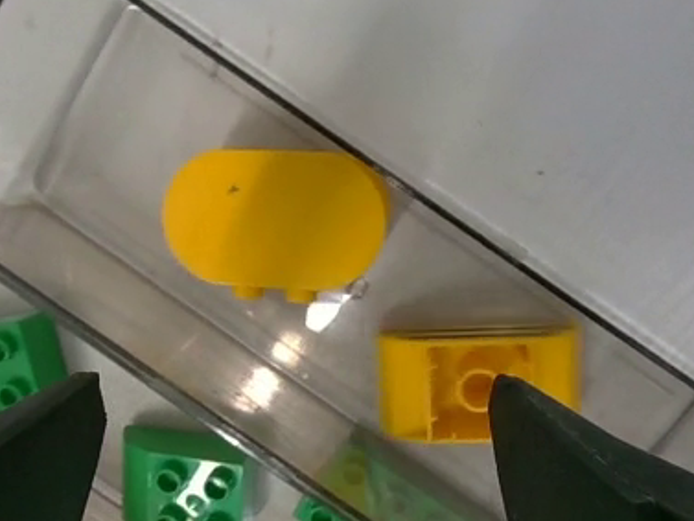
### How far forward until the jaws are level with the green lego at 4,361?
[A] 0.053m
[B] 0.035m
A

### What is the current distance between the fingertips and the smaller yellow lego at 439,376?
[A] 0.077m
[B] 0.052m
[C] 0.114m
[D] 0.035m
A

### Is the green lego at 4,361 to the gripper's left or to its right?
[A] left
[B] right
A

